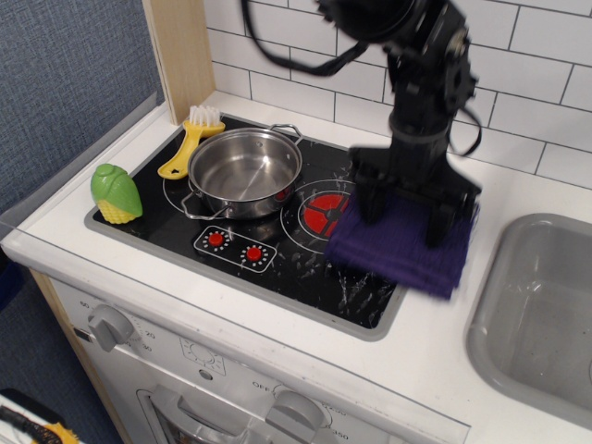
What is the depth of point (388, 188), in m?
0.438
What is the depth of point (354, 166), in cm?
44.6
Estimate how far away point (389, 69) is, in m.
0.363
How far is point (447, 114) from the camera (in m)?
0.361
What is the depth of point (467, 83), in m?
0.361
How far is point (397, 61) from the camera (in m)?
0.363
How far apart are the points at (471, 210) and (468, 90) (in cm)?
9.1
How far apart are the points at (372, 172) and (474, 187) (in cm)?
8.0
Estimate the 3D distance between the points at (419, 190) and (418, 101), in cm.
8.9
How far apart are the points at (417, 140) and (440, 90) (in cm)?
3.6
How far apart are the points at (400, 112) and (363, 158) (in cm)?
6.2
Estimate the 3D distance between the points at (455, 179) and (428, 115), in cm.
6.8
